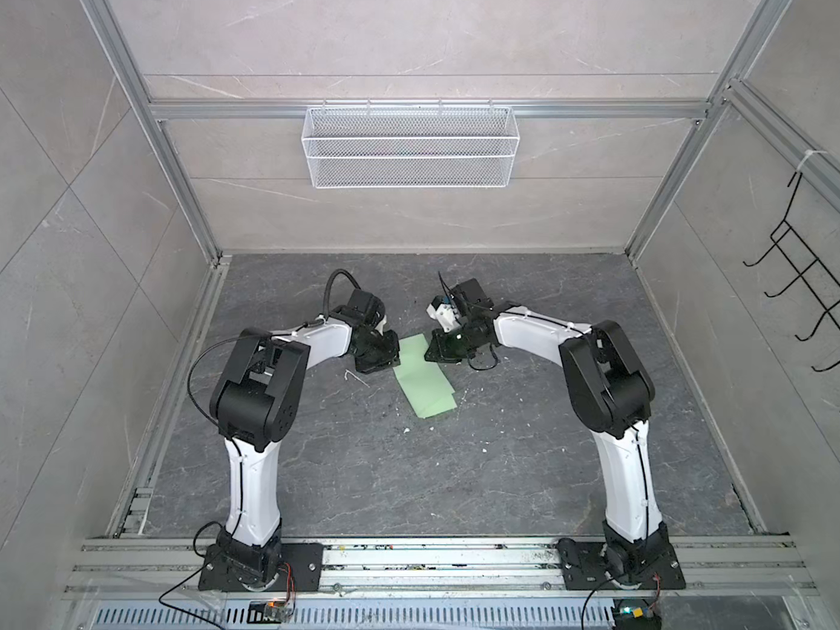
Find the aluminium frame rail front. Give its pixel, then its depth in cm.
(123, 567), 76.0 cm
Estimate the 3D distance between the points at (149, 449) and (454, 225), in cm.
89.5
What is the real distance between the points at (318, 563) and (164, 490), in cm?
33.1
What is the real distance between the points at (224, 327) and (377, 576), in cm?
65.3
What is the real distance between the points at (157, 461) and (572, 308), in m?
1.00
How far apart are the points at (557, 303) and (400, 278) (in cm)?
40.9
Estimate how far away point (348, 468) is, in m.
0.86
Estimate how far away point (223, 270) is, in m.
1.22
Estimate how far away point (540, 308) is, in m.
1.13
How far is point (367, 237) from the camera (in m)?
1.23
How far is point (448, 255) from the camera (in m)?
1.23
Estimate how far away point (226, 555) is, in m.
0.66
